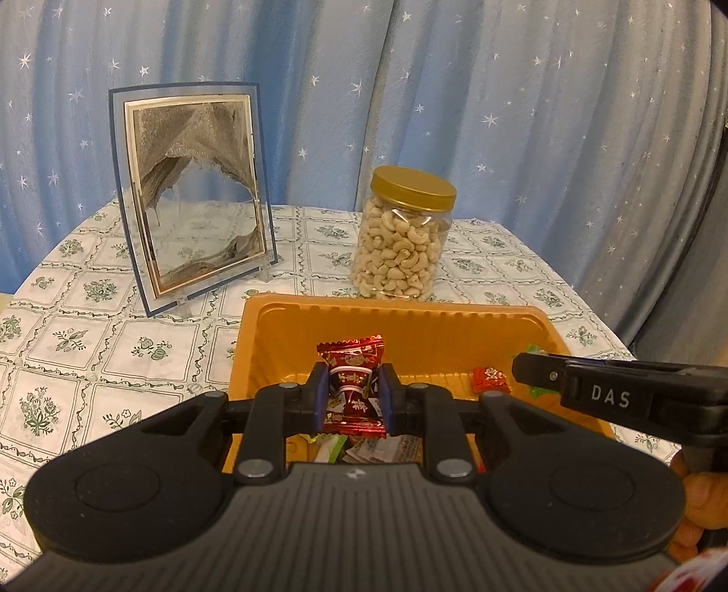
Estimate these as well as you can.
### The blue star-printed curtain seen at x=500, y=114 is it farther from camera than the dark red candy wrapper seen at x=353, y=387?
yes

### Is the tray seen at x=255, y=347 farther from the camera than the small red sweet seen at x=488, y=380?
no

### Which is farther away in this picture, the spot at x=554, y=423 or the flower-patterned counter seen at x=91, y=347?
the flower-patterned counter seen at x=91, y=347

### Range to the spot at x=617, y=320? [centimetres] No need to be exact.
101 centimetres

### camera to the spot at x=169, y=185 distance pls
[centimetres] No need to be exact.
27 centimetres

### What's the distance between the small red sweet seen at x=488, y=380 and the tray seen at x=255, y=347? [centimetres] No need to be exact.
20 centimetres

